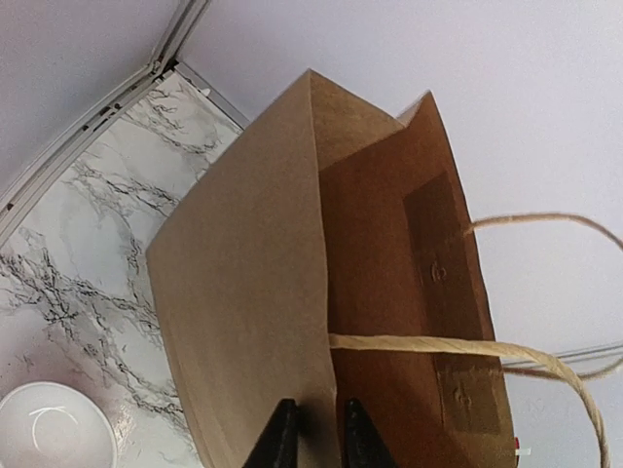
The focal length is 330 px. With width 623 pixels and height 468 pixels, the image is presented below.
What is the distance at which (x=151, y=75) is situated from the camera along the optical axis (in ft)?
1.366

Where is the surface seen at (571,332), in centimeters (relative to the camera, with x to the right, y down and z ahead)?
(68.1, 24.7, 67.5)

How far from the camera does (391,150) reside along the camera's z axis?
18.2 centimetres

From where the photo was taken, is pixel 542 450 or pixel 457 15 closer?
pixel 457 15

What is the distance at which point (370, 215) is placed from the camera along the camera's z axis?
0.590 ft

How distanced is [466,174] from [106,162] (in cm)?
50.0

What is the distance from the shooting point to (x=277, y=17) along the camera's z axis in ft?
1.191

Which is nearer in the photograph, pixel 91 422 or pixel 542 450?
pixel 91 422

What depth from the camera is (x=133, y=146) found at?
358 mm

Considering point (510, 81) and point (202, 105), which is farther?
point (202, 105)

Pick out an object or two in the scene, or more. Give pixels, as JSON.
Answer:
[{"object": "twine handle", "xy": [438, 346]}]

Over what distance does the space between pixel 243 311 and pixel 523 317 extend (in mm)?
797

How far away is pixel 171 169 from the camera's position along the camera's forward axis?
0.387m

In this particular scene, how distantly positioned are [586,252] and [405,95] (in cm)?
45.3

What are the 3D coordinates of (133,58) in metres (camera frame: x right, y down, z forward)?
(-0.261, -0.258, 0.369)

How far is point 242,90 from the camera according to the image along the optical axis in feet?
1.541

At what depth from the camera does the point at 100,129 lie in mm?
335

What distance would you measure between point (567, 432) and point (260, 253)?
40.38 inches
